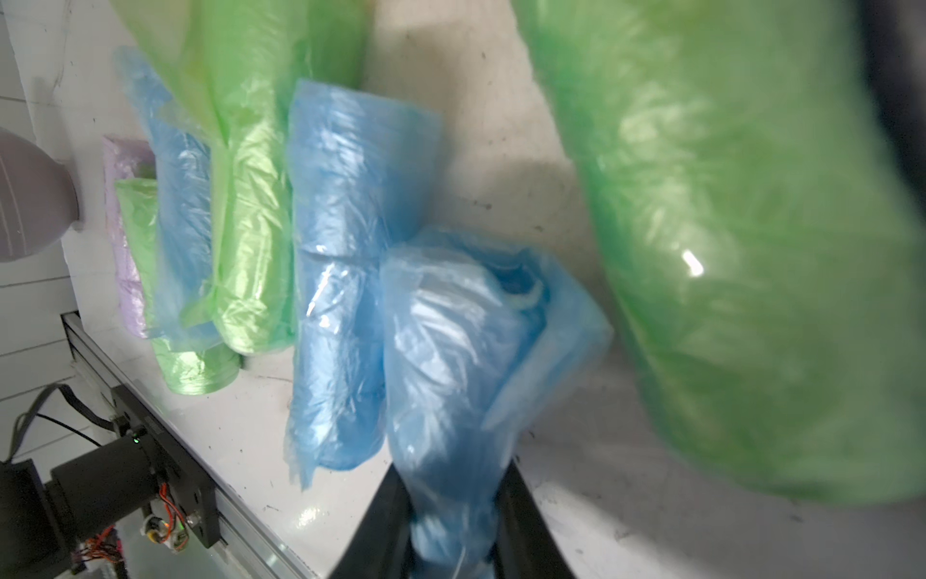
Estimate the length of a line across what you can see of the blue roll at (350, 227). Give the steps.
Actual size ≈ 9.5 cm
Opposite edges: (315, 468), (370, 95)
Apparent size = √((370 − 315)² + (468 − 95)²) = 377 px
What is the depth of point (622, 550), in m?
0.091
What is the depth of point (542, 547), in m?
0.062
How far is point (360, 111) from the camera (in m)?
0.071
